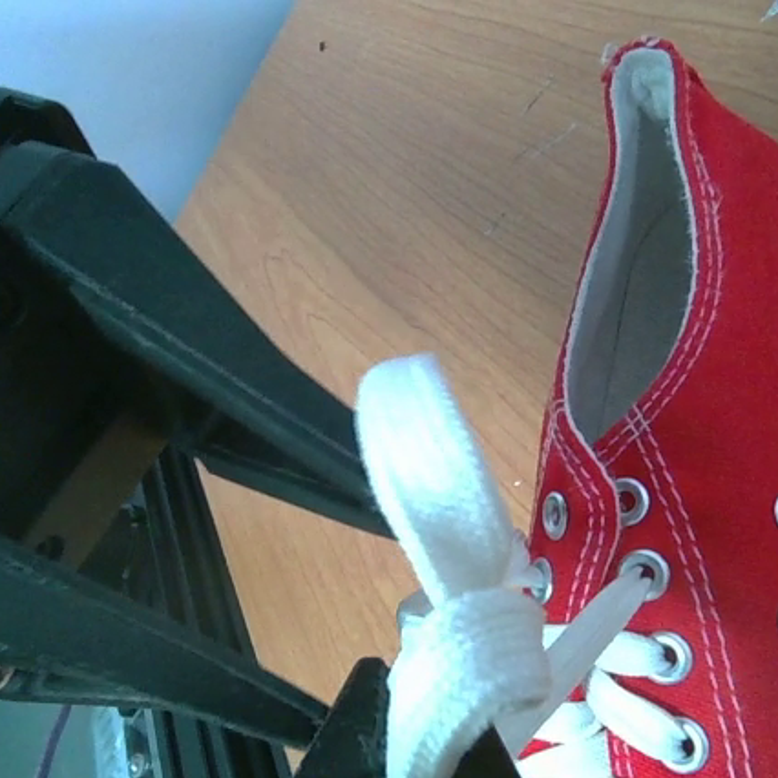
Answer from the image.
### fingertips—the shoe at (674, 556) distance?
71 mm

